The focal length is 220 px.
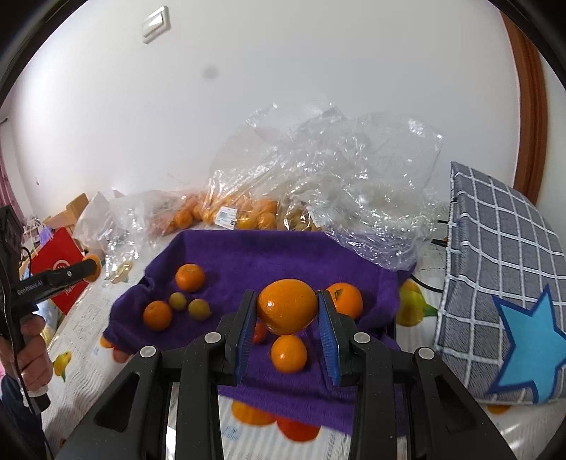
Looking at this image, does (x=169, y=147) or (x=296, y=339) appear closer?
(x=296, y=339)

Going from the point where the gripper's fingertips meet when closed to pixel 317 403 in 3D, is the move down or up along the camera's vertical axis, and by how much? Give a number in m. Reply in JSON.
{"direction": "down", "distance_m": 0.079}

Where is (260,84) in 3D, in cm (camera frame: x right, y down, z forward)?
(-5.2, -29.8, 33.5)

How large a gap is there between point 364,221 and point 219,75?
39.6 cm

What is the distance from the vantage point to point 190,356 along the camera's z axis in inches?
2.49

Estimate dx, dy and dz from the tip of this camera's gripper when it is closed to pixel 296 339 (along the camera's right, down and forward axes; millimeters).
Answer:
(7, 50, 49)

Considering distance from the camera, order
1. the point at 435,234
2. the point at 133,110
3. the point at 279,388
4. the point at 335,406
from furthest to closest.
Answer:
1. the point at 133,110
2. the point at 435,234
3. the point at 279,388
4. the point at 335,406

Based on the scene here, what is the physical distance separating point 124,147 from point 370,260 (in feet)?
2.336

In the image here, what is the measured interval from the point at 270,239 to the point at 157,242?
25.7 cm

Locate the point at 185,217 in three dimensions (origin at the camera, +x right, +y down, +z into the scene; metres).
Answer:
(-0.220, -0.052, 0.431)

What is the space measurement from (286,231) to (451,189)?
0.859 feet

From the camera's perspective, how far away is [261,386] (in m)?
0.166

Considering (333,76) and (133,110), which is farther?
(133,110)

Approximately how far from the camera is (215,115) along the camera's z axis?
0.391m

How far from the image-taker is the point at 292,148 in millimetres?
353

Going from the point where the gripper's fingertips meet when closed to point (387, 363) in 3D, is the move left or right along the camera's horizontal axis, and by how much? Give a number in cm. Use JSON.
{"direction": "right", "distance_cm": 3.3}

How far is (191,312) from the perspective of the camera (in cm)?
22.9

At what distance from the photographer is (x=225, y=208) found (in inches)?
15.74

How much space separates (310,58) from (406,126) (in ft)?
0.822

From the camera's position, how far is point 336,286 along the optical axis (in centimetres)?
20.4

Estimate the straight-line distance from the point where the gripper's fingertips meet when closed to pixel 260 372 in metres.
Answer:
0.103

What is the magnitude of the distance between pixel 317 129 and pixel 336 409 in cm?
38.0

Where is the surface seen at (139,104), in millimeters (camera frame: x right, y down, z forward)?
(-391, -361, 389)

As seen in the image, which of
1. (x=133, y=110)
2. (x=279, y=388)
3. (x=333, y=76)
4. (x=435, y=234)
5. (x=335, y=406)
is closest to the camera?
(x=335, y=406)

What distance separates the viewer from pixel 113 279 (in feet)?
1.072

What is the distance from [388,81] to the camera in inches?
10.92

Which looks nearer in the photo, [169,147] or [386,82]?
[386,82]
